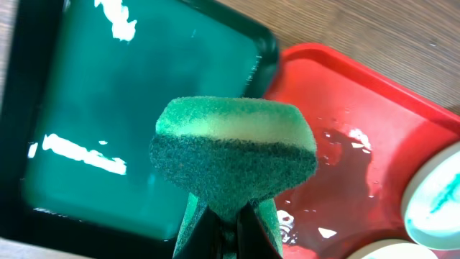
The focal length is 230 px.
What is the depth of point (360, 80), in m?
0.237
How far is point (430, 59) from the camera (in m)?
0.245
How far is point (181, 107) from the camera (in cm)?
7.8
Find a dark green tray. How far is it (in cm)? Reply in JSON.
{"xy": [108, 60], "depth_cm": 20.8}
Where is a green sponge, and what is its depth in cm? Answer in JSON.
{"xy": [233, 144], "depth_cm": 7.1}
